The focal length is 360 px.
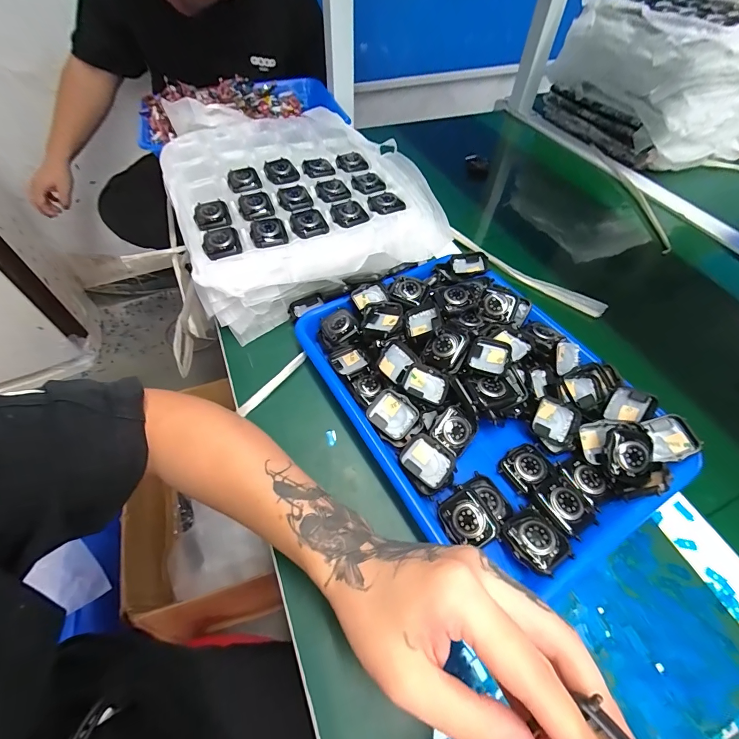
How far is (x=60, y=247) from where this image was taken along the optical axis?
129.8 cm

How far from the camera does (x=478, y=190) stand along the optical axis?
36.32 inches

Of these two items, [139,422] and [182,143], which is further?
[182,143]

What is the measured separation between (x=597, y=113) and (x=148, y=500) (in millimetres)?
1256

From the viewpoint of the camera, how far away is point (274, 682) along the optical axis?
0.41 m

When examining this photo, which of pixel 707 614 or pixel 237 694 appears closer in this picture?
pixel 707 614

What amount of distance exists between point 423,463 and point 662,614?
0.659 ft

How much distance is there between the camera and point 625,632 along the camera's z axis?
0.26m

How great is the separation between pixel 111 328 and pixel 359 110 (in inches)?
47.29

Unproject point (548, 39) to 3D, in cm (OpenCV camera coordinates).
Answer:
(34.8, -64.1, 70.2)

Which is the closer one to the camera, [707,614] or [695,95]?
[707,614]

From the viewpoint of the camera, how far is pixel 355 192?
45.1cm

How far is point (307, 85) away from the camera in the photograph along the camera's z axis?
70.8 cm

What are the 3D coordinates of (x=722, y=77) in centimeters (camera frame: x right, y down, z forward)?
(53.5, -44.4, 54.8)

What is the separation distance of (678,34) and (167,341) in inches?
61.45

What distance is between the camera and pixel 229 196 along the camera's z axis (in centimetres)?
44.3

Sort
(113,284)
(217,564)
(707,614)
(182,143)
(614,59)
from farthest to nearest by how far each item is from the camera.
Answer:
(113,284) > (217,564) > (614,59) > (182,143) > (707,614)

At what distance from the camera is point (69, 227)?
126.1 cm

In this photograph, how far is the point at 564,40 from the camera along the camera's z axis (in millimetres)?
688

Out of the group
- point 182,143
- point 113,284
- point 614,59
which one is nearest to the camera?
point 182,143

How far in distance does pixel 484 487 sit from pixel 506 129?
876mm

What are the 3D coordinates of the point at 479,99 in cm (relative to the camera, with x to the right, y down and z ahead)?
(39.2, -95.9, 128.0)

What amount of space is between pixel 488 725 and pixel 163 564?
3.167 ft
